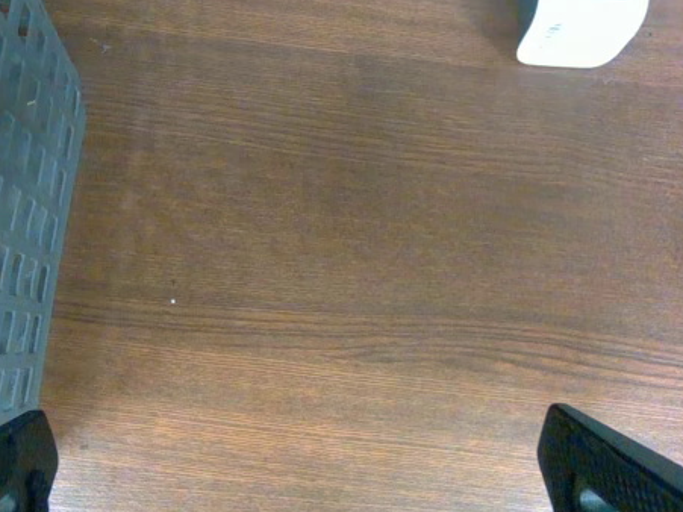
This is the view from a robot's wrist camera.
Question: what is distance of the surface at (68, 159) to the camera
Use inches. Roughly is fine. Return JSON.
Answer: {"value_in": 15}

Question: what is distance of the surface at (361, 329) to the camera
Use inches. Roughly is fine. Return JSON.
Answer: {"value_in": 16}

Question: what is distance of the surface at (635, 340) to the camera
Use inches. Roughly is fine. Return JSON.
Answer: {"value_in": 17}

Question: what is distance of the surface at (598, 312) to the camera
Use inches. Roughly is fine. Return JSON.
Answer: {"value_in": 17}

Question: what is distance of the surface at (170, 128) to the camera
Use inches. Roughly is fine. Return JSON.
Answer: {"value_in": 17}

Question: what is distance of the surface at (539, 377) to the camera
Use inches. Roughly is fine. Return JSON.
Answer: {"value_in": 16}

